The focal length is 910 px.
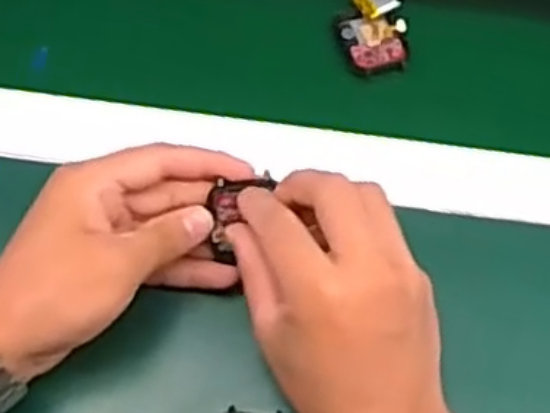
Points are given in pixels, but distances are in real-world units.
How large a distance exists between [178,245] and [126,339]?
0.061 meters

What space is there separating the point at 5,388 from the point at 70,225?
0.077 m

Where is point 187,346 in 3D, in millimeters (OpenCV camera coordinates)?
(-44, 71, 461)

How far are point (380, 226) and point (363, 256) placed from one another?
1.9cm

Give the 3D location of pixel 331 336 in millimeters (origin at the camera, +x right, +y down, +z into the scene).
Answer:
(24, 53, 373)

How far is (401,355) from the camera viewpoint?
1.245 feet

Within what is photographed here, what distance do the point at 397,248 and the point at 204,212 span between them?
0.328 feet

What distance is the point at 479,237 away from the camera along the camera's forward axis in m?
0.482

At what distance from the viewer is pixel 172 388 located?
45.1cm

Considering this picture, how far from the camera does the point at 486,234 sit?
1.582 ft

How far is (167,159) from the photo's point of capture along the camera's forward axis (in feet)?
1.401

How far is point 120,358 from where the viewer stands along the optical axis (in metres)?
0.455

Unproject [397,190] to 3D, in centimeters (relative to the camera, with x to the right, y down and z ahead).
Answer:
(6.6, -0.9, 48.9)

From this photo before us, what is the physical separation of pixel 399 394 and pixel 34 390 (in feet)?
0.576

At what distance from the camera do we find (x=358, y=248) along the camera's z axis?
0.380 m

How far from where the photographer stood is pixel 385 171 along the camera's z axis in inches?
19.50

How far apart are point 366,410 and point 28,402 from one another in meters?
0.165

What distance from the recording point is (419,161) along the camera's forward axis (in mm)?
502
